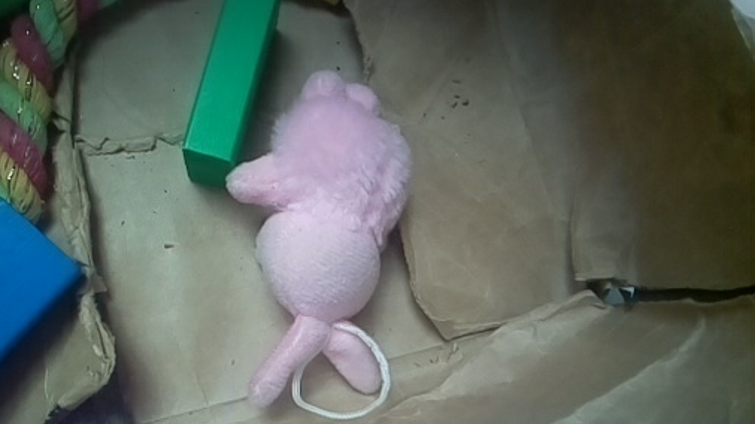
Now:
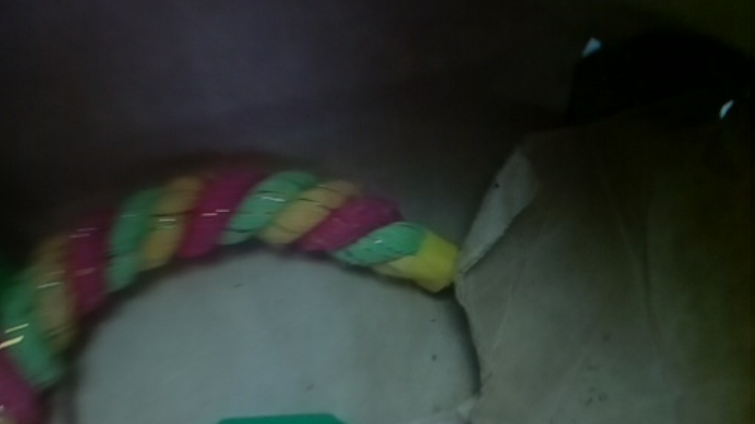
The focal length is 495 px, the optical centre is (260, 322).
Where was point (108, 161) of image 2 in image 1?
out of view
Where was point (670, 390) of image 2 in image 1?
[518, 99]
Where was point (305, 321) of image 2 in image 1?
hidden
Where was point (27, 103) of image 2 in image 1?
out of view
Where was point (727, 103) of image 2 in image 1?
out of view
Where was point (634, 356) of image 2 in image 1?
[489, 73]
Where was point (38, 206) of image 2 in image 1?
out of view
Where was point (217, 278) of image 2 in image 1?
[182, 9]
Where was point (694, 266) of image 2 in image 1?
[528, 0]
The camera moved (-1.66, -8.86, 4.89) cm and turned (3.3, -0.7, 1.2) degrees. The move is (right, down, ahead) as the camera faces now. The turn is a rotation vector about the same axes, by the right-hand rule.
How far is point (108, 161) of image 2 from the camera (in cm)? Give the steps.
Same point in image 1: out of view, so can't triangulate
Depth by eye: about 11.5 cm
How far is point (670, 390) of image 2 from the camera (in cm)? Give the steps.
Same point in image 1: (518, 99)
Lens distortion: too large to triangulate
Depth by eye: about 12.2 cm
